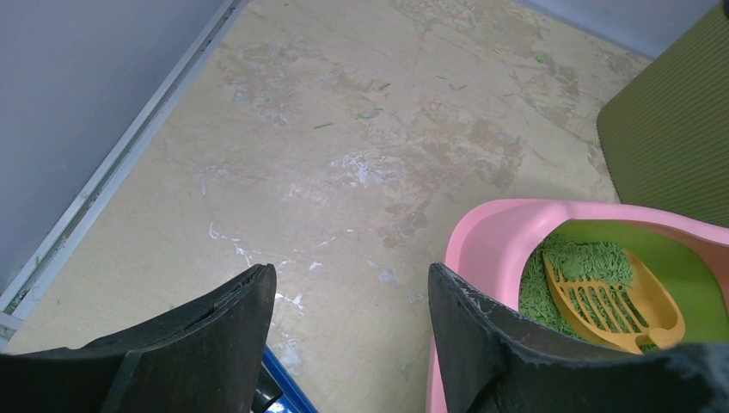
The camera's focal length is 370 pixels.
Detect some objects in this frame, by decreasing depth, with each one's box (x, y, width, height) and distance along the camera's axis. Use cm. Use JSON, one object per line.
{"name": "olive green bin", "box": [597, 4, 132, 223], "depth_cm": 38.4}
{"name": "yellow slotted scoop", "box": [542, 250, 143, 104], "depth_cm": 34.9}
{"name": "pink litter box", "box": [426, 200, 303, 213], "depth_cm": 26.9}

